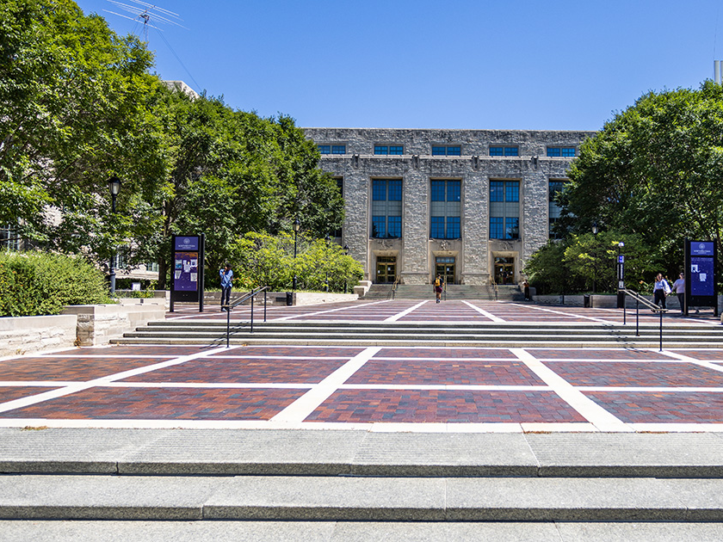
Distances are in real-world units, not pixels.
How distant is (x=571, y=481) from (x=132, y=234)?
22.5 meters

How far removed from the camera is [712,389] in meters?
6.46

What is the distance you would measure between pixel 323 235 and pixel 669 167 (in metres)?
26.7

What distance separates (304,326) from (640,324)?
30.7 feet

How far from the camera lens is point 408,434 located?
4.84 meters

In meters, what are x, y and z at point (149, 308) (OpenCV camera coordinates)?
(-5.58, 1.02, 15.22)

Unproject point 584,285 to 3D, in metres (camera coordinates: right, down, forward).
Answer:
(16.04, 1.02, 34.47)

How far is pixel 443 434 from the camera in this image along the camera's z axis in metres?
4.77

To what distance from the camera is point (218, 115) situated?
32.7 metres

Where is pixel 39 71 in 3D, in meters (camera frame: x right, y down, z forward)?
(-8.01, -5.09, 14.79)

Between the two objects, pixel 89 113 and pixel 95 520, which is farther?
pixel 89 113

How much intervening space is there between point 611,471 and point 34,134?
672 inches

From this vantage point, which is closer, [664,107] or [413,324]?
[413,324]

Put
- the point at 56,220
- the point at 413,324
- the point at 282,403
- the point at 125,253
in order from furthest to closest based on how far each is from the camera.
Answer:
the point at 56,220
the point at 125,253
the point at 413,324
the point at 282,403

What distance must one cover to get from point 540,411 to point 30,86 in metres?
14.8

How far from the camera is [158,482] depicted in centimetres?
425

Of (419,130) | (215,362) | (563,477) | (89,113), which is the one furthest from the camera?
(419,130)

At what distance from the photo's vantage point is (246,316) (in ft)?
59.8

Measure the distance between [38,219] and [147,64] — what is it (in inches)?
422

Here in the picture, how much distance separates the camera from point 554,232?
40.3 meters

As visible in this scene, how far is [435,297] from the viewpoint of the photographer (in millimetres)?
41685

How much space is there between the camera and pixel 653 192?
26858 millimetres

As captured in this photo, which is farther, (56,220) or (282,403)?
(56,220)
